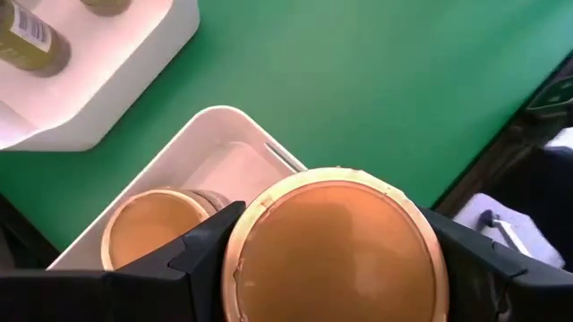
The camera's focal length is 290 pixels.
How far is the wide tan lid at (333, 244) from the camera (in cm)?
7.3
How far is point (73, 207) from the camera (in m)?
0.267
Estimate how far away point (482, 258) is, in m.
0.063
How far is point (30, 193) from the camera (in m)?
0.263
